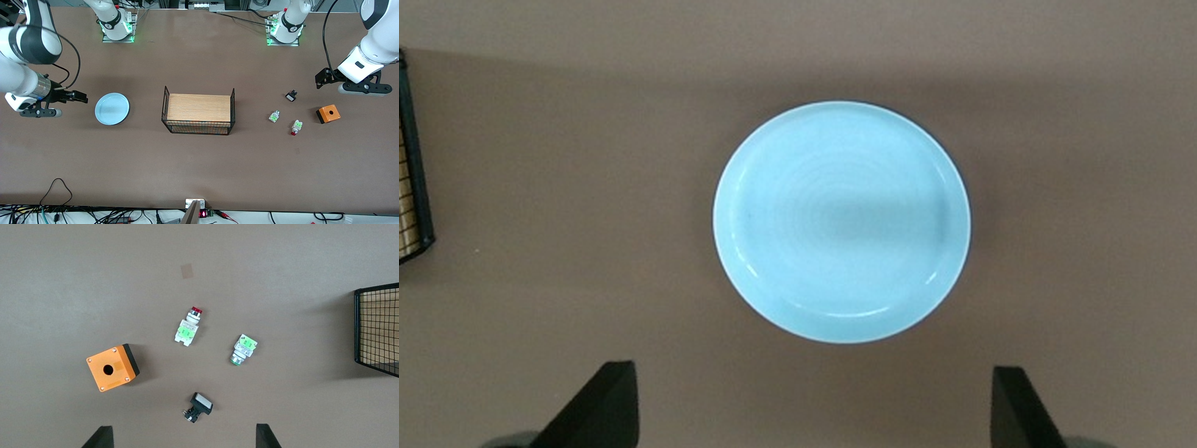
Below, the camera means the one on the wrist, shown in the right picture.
- The plate seen at (843,221) is how far from the camera?
- 44.9 cm
